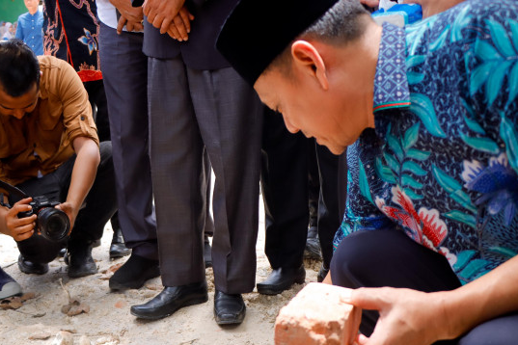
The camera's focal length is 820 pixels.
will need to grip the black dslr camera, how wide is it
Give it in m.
roughly 0.14 meters
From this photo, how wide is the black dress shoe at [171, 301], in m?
roughly 0.08 meters
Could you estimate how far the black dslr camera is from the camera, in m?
roughly 2.85 meters
